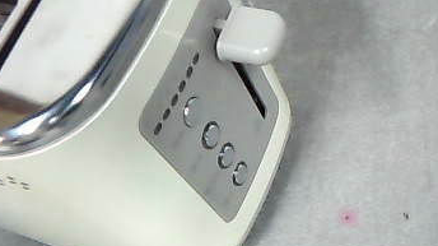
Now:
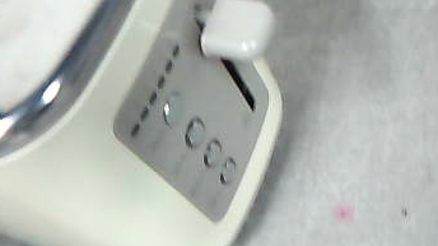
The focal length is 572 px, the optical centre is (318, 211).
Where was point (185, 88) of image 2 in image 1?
[203, 93]
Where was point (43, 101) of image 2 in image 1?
[76, 99]
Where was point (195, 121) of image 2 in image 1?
[211, 124]
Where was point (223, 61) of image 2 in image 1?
[237, 68]
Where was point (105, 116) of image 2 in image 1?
[131, 114]
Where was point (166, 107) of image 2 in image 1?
[185, 109]
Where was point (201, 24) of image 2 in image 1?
[218, 31]
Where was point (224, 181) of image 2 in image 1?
[236, 182]
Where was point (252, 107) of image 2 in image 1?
[263, 114]
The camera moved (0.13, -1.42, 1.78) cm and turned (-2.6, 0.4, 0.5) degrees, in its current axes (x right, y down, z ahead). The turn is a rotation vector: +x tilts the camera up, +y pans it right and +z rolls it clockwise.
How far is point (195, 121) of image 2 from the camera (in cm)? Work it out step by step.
Same point in image 1: (211, 124)
Lens distortion: small
Without the rotation = (211, 124) rotated by (2.6, -0.4, -0.5) degrees = (205, 98)
Parallax in y = 98 − 121 = -23 px
Pixels from centre = 98 − 211 = -113 px
Depth = (focal length × move down − pixels from centre × move ahead) ÷ parallax = (572 × (-1.42) − (-113) × 1.78) ÷ (-23) = (-812.24 − (-201.14)) ÷ (-23) = -611.1 ÷ (-23) = 26.6 cm
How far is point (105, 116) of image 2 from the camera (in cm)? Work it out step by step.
Same point in image 1: (131, 114)
Lens distortion: small
Without the rotation = (131, 114) rotated by (2.6, -0.4, -0.5) degrees = (124, 88)
Parallax in y = 88 − 116 = -28 px
Pixels from centre = 88 − 211 = -123 px
Depth = (focal length × move down − pixels from centre × move ahead) ÷ parallax = (572 × (-1.42) − (-123) × 1.78) ÷ (-28) = (-812.24 − (-218.94)) ÷ (-28) = -593.3 ÷ (-28) = 21.2 cm
